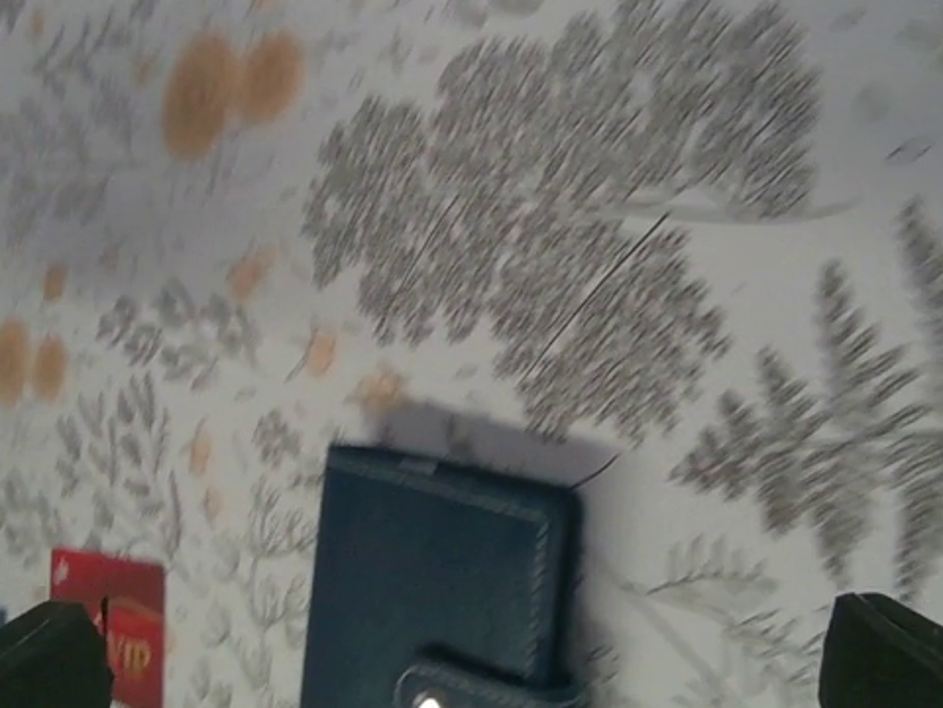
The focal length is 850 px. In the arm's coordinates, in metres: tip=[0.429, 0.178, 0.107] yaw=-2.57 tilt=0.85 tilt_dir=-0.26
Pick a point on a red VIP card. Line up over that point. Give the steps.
Red VIP card: pixel (95, 579)
Going straight down, the gripper lands at: (769, 565)
Gap right in the image ≈ -0.264 m
Gap up in the image ≈ -0.023 m
Image right, in the arm's axes = (cos(yaw), sin(yaw)) = (cos(-2.57), sin(-2.57)) = (-0.841, -0.541)
Image up, in the arm's axes = (-sin(yaw), cos(yaw)) = (0.541, -0.841)
Move = gap right · image right + gap up · image up = -0.264 · (-0.841, -0.541) + (-0.023) · (0.541, -0.841) = (0.210, 0.162) m
Goal = tip + move = (0.429, 0.178) + (0.210, 0.162) = (0.639, 0.340) m
Length of the move = √(0.210² + 0.162²) = 0.265 m
Lined up already (within 0.02 m)? 0.265 ≥ 0.02, so no
